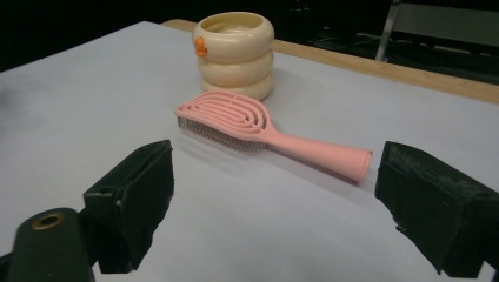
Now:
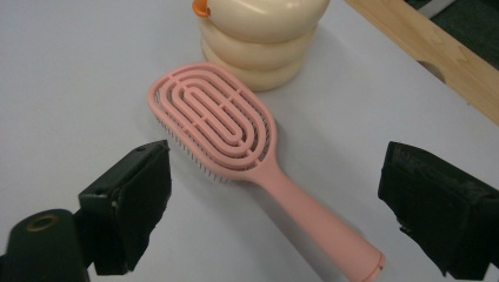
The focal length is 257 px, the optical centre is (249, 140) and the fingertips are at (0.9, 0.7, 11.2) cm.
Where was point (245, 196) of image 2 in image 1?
[260, 161]
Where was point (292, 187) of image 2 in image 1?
[290, 137]
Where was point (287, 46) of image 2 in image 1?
[257, 62]
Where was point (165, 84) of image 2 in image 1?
[184, 106]
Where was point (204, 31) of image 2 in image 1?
[203, 70]
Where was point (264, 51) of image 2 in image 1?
[244, 67]
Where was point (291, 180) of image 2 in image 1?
[288, 135]
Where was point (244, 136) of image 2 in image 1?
[247, 118]
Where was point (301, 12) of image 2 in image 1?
[259, 38]
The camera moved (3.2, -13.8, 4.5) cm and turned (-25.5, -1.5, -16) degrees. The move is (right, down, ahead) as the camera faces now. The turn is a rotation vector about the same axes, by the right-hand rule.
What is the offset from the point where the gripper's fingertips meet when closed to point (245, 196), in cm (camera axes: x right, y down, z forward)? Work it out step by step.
In image 1: (260, 161)
Lens distortion: small
Without the rotation = (260, 161) rotated by (25.5, 1.5, 16) degrees = (278, 47)
Shift in y = 47 − 196 = -149 px
Pixels from centre = 47 − 140 = -93 px
Depth = (focal length × move down − pixels from centre × move ahead) ÷ shift = (257 × (-13.8) − (-93) × 4.5) ÷ (-149) = (-3546.6 − (-418.5)) ÷ (-149) = -3128.1 ÷ (-149) = 21.0 cm
Right of the camera = (x − centre x) × depth ÷ focal length = (245 − 249) × 21.0 ÷ 257 = -0.3 cm
Down from the camera = (y − centre y) × depth ÷ focal length = (196 − 140) × 21.0 ÷ 257 = 4.6 cm
Offset = (right, down, depth) − fingertips = (-0.3, 4.6, 21.0) − (0.9, 0.7, 11.2) = (-1.2, 3.9, 9.8) cm
Between the fingers? no
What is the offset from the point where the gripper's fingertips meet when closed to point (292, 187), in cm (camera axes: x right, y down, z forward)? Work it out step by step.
In image 1: (290, 137)
Lens distortion: small
Without the rotation = (290, 137) rotated by (25.5, 1.5, 16) degrees = (318, 30)
Shift in y = 30 − 187 = -157 px
Pixels from centre = 30 − 140 = -110 px
Depth = (focal length × move down − pixels from centre × move ahead) ÷ shift = (257 × (-13.8) − (-110) × 4.5) ÷ (-157) = (-3546.6 − (-495)) ÷ (-157) = -3051.6 ÷ (-157) = 19.4 cm
Right of the camera = (x − centre x) × depth ÷ focal length = (292 − 249) × 19.4 ÷ 257 = 3.2 cm
Down from the camera = (y − centre y) × depth ÷ focal length = (187 − 140) × 19.4 ÷ 257 = 3.5 cm
Offset = (right, down, depth) − fingertips = (3.2, 3.5, 19.4) − (0.9, 0.7, 11.2) = (2.3, 2.8, 8.2) cm
Between the fingers? no
